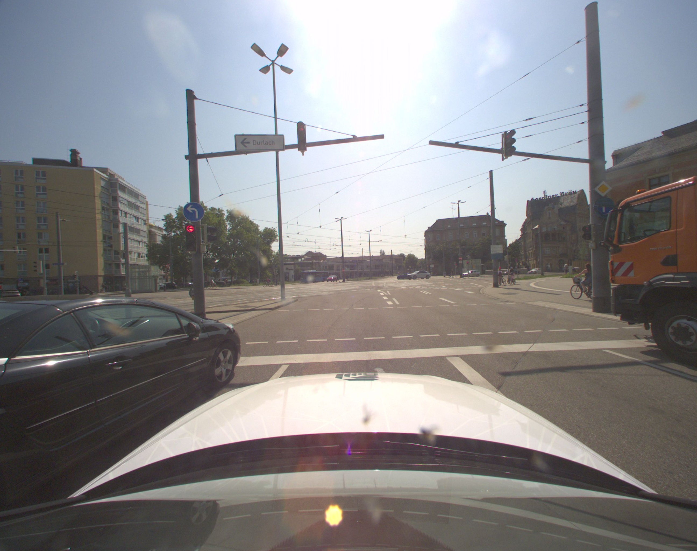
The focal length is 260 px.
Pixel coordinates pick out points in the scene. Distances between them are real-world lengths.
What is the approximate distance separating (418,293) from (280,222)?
11.3 metres

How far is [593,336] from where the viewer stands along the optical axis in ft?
20.0

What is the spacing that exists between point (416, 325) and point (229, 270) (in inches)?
2206

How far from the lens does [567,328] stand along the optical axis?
22.8ft

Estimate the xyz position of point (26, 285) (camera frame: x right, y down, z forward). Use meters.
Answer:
(-57.06, 2.02, 45.53)

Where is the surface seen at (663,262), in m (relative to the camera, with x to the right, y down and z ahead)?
(5.30, -0.19, 4.45)

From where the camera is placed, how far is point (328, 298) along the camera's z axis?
1729cm

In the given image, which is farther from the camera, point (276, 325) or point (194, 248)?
point (194, 248)

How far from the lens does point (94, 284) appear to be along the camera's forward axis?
4813cm

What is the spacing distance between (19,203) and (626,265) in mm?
76602

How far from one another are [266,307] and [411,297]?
9.43 metres

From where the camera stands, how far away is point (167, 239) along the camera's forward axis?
57.2 m

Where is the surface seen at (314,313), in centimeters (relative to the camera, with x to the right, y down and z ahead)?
(-162, 162, 1080)

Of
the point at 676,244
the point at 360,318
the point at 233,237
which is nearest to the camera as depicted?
the point at 676,244

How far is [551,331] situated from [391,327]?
4.06m

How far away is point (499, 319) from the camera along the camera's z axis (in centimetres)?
842

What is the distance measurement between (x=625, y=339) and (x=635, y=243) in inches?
89.0

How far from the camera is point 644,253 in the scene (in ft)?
15.8

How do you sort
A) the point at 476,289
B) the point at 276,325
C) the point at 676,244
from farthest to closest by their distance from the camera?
the point at 476,289
the point at 276,325
the point at 676,244

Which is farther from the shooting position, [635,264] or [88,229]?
[88,229]

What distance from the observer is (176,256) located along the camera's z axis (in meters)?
54.5

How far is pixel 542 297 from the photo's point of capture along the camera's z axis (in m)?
14.2

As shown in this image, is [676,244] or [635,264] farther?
[635,264]
